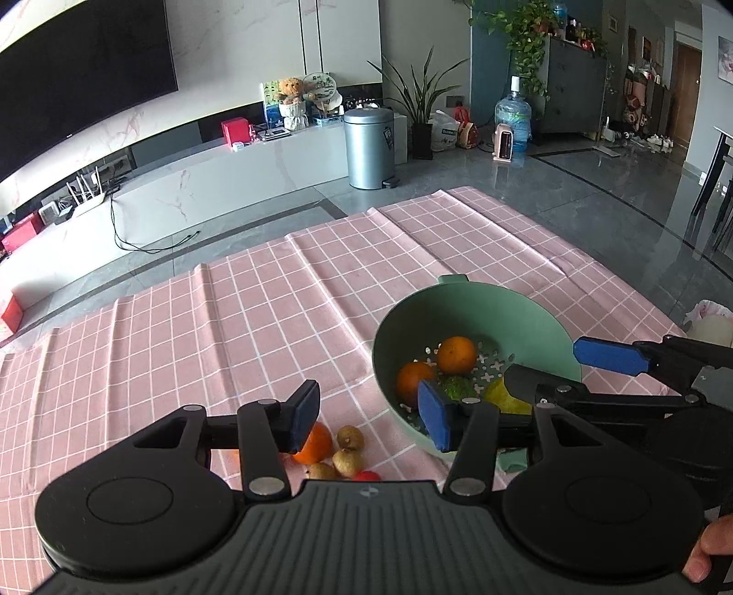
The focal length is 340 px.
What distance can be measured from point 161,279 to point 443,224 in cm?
117.5

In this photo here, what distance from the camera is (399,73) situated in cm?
177.0

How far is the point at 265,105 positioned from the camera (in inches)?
60.36

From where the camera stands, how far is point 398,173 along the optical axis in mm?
1805

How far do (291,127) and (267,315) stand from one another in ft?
4.92

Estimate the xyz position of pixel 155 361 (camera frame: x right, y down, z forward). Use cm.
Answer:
(-28.5, 7.5, 39.0)

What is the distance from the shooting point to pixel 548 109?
2.11 meters

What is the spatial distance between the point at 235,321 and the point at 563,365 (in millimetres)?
398

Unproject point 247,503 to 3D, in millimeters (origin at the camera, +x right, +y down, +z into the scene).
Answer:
(-23, 38, 54)

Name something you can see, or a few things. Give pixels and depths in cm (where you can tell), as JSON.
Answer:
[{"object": "green colander bowl", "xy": [527, 315], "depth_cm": 33.2}, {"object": "pink checked cloth", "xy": [228, 320], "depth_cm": 44.3}, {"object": "small red fruit", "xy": [366, 476]}]

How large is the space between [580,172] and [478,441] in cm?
252.9

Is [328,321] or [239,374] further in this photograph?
[328,321]

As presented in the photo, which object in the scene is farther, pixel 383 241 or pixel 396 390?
pixel 383 241

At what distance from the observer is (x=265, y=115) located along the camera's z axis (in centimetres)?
156.7

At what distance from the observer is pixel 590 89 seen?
217.9 centimetres

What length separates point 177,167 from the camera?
1373 mm

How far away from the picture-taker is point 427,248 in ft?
1.76
